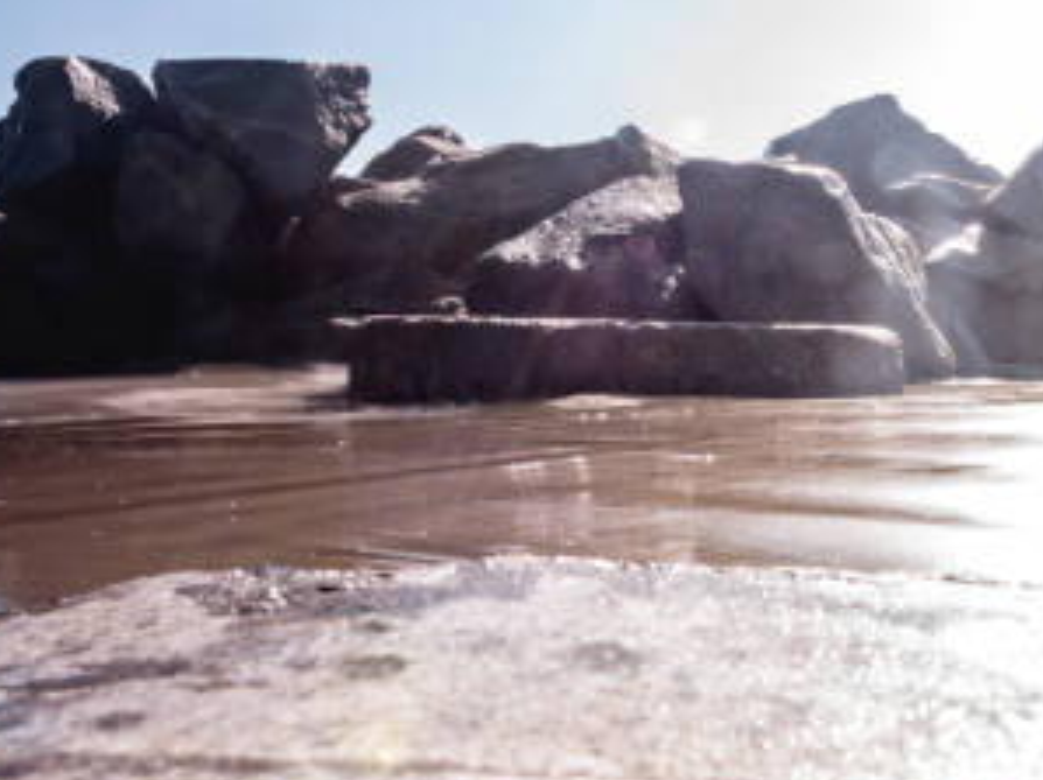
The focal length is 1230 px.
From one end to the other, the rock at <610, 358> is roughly 219 cm.
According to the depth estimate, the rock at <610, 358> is 490 cm from the camera.
